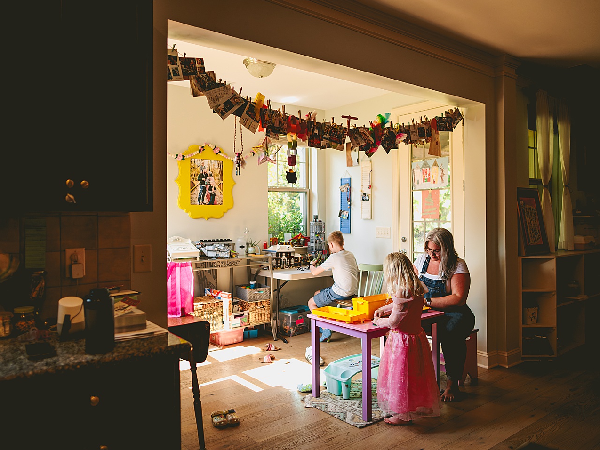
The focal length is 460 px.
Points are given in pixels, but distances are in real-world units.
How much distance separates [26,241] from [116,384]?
808 mm

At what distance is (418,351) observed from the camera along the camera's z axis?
295 centimetres

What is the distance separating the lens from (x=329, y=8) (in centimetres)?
293

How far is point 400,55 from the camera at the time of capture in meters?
3.46

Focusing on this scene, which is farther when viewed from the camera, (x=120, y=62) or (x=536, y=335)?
(x=536, y=335)

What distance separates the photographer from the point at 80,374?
1.46 meters

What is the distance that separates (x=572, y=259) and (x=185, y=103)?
4.40 m

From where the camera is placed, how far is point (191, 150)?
5137 millimetres

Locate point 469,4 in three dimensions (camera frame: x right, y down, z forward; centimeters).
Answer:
(114, -148, 310)

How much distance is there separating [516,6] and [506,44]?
77cm

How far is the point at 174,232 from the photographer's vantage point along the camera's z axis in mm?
5055

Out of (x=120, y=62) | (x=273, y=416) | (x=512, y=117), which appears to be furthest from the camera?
(x=512, y=117)

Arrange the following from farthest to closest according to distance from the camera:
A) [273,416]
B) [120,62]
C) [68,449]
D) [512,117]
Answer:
[512,117] → [273,416] → [120,62] → [68,449]

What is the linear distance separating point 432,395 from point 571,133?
374 centimetres

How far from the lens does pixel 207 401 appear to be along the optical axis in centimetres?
336

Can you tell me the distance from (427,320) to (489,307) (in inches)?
44.9

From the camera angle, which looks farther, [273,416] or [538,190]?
[538,190]

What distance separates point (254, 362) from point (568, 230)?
11.5 ft

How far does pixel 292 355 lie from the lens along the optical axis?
178 inches

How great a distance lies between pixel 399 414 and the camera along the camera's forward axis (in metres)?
2.95

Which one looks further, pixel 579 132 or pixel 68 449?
pixel 579 132

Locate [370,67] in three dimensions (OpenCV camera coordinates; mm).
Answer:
(491, -1103, 3232)

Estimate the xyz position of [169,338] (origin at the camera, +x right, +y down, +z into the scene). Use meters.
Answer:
(-0.49, 0.43, 1.74)
